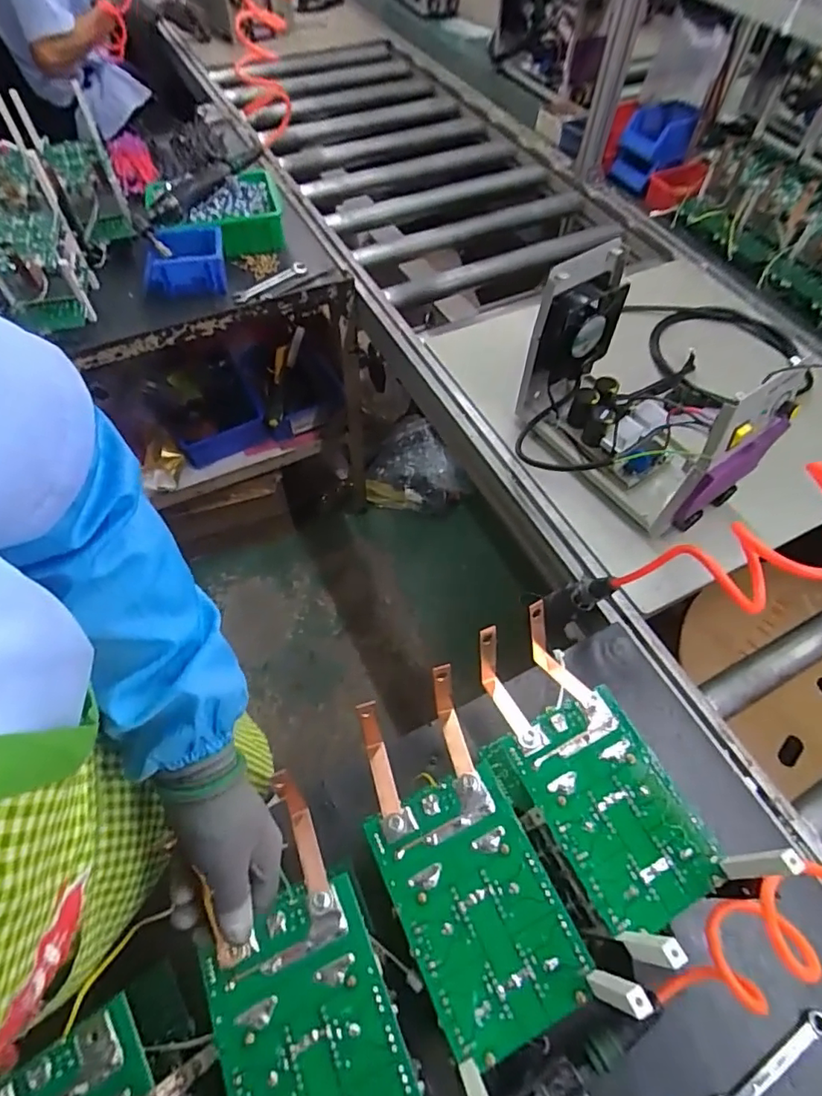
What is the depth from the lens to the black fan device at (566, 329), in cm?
78.1
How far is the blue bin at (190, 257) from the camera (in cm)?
99.7
